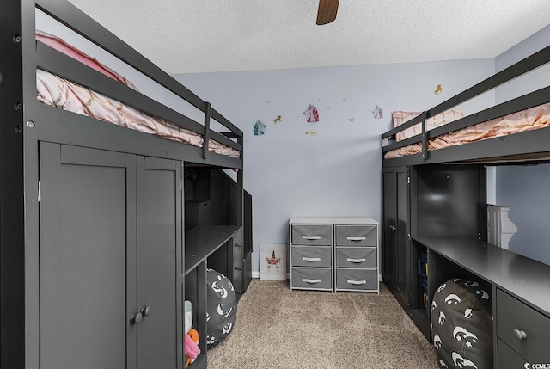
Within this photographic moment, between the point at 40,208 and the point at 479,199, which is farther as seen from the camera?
the point at 479,199

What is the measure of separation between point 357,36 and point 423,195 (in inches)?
63.7

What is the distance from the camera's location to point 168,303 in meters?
1.32

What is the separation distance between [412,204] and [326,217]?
43.1 inches

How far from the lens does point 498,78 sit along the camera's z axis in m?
1.33

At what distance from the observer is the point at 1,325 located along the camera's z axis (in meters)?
0.65

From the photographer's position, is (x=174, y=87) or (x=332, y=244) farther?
(x=332, y=244)

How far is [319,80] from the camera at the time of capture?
327 cm

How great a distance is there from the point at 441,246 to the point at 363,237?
86 cm

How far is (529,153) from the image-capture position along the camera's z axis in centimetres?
117

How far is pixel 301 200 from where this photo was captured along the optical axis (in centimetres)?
333

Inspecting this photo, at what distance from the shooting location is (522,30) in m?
2.48

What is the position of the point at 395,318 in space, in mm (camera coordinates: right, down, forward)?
(1056, 1173, 2350)

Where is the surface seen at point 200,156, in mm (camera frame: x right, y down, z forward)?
(-487, -180, 1760)

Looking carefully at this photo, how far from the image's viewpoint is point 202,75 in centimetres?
342

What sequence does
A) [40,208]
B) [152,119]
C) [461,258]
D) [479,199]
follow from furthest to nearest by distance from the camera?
[479,199] > [461,258] > [152,119] > [40,208]

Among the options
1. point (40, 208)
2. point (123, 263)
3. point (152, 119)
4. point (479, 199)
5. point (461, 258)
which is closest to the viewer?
point (40, 208)

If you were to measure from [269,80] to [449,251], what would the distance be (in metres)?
2.61

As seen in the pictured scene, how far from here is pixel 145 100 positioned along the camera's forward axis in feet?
3.76

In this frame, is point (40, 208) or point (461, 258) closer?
point (40, 208)

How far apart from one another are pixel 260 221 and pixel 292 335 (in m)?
1.50

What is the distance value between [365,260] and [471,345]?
4.47 feet

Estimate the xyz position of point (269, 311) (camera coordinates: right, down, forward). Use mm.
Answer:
(-52, 1177, 2484)
